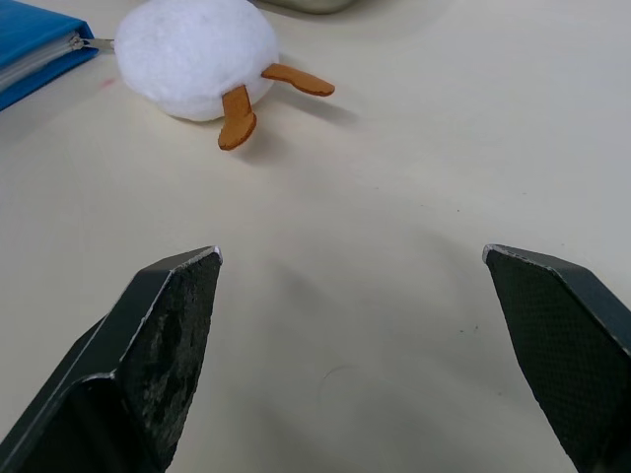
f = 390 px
the spot at pixel 429,356 further than 20 cm from cam
=> Nope
which is nearer, the spot at pixel 371,347 or the spot at pixel 192,56
=> The spot at pixel 371,347
Estimate how far from the lens the spot at pixel 186,311 is.
=> 7.6 cm
